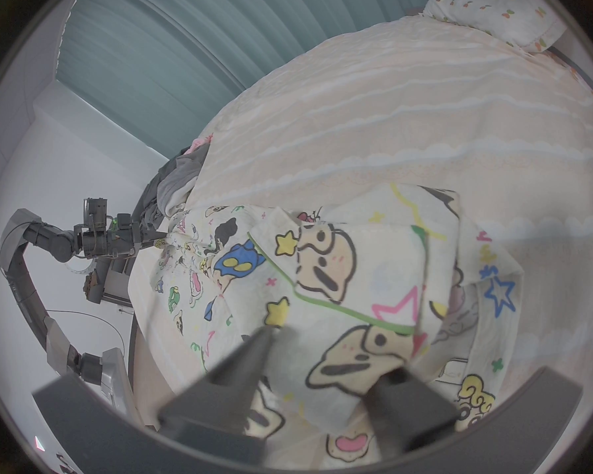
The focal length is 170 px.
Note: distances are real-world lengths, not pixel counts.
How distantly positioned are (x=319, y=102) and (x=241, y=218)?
0.25m

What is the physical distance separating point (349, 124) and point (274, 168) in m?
0.12

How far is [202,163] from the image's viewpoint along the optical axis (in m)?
0.54

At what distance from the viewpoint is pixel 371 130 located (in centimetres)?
16.3

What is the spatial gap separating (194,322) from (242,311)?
130 mm

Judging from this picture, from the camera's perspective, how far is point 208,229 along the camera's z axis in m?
0.24

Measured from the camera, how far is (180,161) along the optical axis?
501 millimetres

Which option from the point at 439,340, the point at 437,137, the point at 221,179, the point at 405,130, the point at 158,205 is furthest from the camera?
the point at 158,205

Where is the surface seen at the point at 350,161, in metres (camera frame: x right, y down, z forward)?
(0.055, -0.077, 0.162)

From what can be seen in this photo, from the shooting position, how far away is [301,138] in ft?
0.77

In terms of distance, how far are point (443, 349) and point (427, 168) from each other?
0.13m

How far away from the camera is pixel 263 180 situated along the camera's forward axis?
9.44 inches

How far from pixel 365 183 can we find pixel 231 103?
1.31 metres

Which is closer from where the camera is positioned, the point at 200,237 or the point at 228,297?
the point at 228,297

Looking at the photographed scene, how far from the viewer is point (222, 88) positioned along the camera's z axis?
1113 mm

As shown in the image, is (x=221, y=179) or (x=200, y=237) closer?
(x=200, y=237)

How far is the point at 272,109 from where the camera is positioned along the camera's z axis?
36.3 cm

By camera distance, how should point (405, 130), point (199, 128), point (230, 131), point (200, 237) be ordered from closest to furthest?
point (405, 130) → point (200, 237) → point (230, 131) → point (199, 128)

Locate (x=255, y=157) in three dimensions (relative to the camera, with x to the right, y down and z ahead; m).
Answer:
(-0.076, -0.143, 0.290)

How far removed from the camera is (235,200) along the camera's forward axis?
0.858ft

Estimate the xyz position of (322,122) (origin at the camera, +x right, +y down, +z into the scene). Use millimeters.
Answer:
(38, -169, 223)

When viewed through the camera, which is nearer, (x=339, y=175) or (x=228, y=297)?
(x=228, y=297)

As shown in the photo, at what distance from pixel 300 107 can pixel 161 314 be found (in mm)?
509
